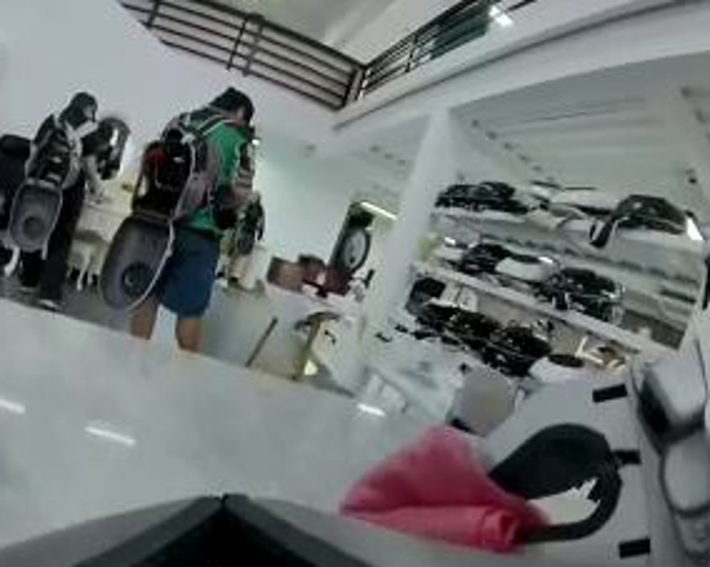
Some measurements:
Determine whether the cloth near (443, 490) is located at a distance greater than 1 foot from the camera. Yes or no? no
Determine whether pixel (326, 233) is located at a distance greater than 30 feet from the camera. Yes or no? no
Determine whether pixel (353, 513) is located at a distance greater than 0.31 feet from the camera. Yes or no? yes
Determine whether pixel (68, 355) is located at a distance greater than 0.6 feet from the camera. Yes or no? yes
